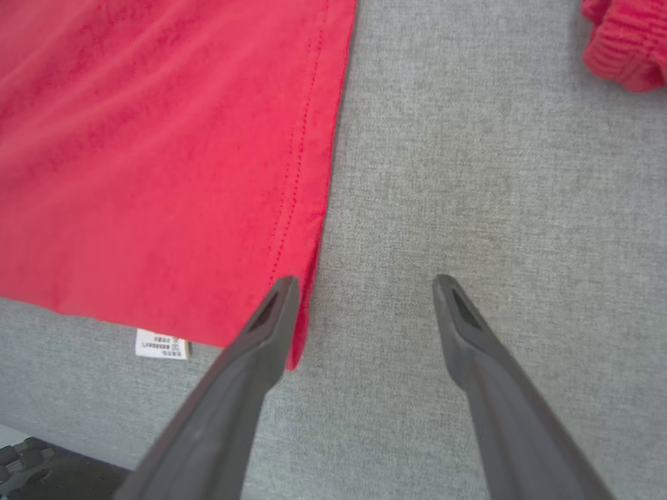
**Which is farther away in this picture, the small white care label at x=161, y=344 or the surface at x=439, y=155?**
The small white care label at x=161, y=344

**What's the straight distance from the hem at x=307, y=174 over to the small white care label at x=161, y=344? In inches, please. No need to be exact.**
Approx. 4 in

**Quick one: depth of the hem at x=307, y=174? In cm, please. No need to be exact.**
Approx. 13 cm

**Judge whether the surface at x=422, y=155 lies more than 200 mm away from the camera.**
Nope

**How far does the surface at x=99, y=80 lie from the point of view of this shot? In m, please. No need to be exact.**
Approx. 0.16 m

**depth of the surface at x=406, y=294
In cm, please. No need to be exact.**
Approx. 12 cm

